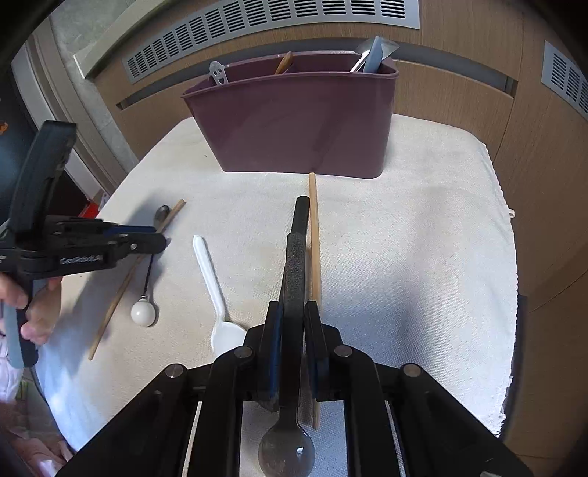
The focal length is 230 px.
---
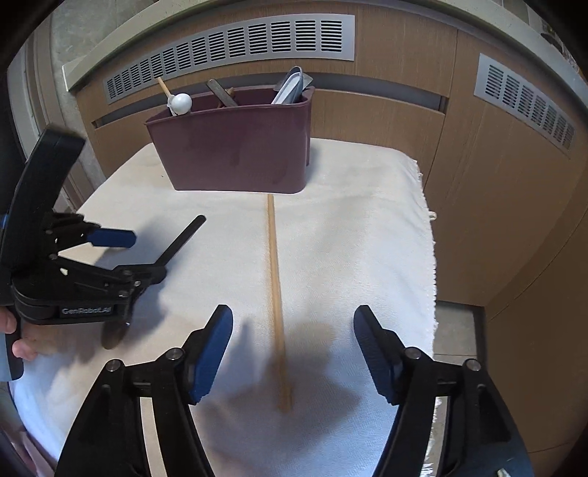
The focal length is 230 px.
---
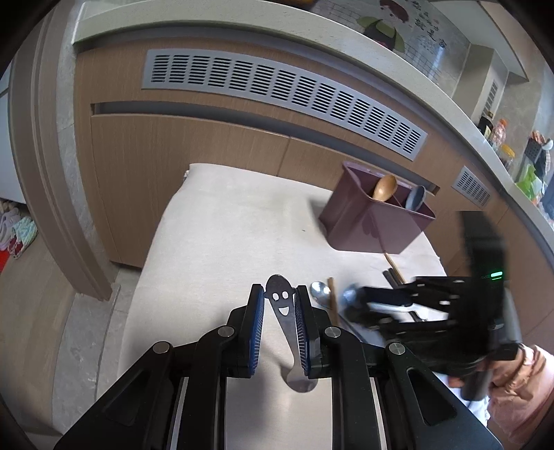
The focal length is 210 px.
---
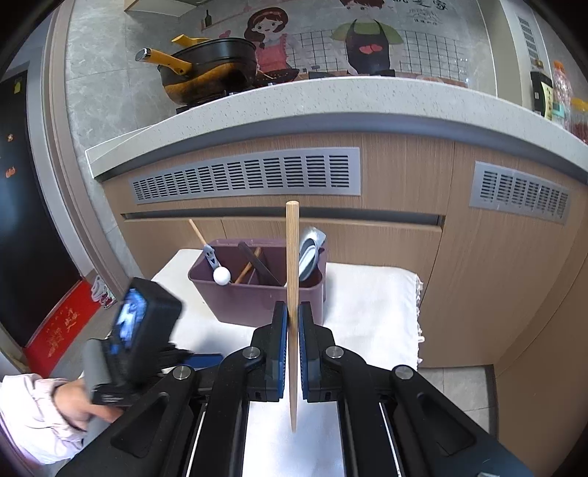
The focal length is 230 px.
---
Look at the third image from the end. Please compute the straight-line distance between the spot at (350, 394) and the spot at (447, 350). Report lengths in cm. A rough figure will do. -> 68
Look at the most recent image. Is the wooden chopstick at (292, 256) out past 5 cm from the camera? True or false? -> True
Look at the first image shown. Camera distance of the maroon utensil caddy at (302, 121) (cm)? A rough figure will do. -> 16
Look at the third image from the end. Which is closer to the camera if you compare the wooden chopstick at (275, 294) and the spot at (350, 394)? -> spot at (350, 394)
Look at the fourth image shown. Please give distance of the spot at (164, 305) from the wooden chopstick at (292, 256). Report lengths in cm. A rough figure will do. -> 11
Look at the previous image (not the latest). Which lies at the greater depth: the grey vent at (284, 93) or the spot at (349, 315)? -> grey vent at (284, 93)
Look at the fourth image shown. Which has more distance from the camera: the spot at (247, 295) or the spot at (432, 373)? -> spot at (432, 373)
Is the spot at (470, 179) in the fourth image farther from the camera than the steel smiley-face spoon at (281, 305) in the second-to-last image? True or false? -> True
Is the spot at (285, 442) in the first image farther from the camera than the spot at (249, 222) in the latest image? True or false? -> False
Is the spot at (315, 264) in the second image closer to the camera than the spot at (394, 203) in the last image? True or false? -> True
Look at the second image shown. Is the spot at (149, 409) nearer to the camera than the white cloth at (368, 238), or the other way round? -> spot at (149, 409)
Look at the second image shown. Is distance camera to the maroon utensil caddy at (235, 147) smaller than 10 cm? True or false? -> False
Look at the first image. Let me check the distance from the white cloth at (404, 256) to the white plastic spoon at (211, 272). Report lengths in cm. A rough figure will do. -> 14
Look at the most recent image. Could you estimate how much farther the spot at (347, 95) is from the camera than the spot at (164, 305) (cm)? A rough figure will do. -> 10
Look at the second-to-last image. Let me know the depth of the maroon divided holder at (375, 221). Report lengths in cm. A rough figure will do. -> 27
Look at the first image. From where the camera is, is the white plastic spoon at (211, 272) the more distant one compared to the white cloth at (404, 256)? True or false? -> True
